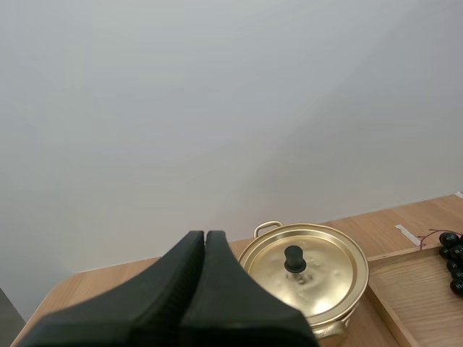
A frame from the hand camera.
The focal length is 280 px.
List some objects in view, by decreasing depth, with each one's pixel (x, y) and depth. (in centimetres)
1. wooden tray: [410, 290]; 37.2 cm
2. gold pot with lid: [320, 272]; 34.3 cm

